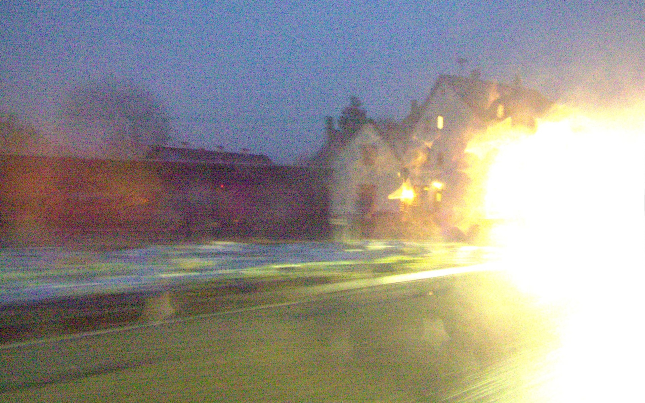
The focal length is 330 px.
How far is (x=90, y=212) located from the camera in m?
24.0

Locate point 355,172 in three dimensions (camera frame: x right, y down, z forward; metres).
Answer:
(2.48, -2.41, 26.55)

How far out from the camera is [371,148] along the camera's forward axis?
1056 inches

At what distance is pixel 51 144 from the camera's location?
2984 inches

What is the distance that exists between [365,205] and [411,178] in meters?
15.4

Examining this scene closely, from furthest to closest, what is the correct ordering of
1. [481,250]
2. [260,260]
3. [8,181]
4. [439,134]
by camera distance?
[439,134] → [8,181] → [481,250] → [260,260]

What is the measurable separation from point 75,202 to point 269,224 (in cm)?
1391

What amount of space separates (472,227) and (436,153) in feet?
29.4

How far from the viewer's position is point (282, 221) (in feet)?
83.1

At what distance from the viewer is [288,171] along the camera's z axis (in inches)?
997

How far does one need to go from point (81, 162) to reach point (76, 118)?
25.8 feet

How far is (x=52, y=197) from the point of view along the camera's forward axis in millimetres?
23318

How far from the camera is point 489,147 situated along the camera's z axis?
30.4m

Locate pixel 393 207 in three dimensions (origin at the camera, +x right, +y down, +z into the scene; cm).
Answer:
(571, 30, 2768)

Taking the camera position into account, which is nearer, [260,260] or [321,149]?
[260,260]

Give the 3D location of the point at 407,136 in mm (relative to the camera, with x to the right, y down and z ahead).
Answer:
(10312, -7992, 41021)

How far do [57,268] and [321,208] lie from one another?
64.5 ft

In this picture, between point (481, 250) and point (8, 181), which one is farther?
point (8, 181)

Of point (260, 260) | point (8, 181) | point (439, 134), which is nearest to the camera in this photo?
point (260, 260)

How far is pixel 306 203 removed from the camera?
2590 cm

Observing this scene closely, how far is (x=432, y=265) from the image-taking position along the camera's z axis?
25.1ft

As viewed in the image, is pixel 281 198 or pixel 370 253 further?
pixel 281 198

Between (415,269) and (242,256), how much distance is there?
4.98 m
